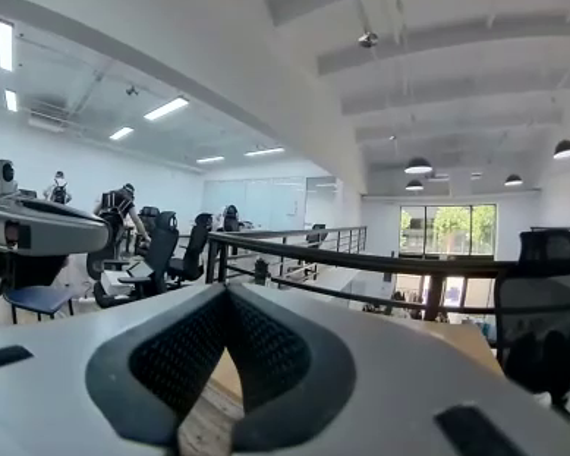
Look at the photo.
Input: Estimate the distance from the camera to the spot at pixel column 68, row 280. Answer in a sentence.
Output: The distance between the lens and the spot at pixel column 68, row 280 is 2.14 m.
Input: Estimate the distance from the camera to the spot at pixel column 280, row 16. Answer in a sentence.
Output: The distance between the lens and the spot at pixel column 280, row 16 is 1.98 m.
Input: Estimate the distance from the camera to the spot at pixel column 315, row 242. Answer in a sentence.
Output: The distance between the lens and the spot at pixel column 315, row 242 is 4.06 m.
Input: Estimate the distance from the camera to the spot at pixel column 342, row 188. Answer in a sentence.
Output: The distance between the lens and the spot at pixel column 342, row 188 is 5.76 m.
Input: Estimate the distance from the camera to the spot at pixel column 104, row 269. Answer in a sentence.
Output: The distance between the lens and the spot at pixel column 104, row 269 is 1.63 m.
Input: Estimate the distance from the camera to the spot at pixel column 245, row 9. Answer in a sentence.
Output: The distance between the lens and the spot at pixel column 245, row 9 is 1.63 m.
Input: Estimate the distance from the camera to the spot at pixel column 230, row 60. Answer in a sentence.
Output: The picture puts the spot at pixel column 230, row 60 at a depth of 1.61 m.
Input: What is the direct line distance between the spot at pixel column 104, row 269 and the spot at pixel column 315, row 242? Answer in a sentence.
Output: A straight line from the spot at pixel column 104, row 269 to the spot at pixel column 315, row 242 would be 3.25 m long.
